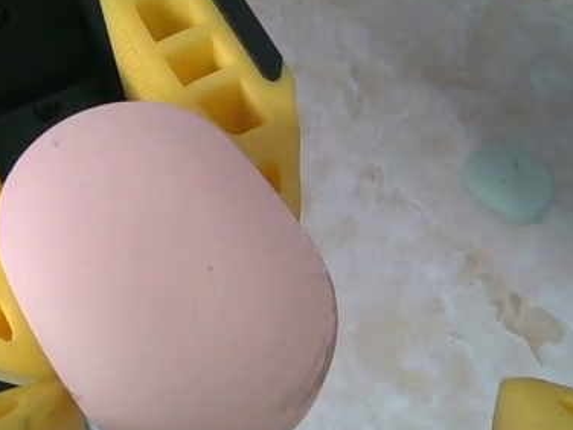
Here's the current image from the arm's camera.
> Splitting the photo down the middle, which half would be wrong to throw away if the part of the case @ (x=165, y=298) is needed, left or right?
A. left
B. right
A
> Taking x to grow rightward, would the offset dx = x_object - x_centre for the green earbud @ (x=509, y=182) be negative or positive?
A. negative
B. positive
B
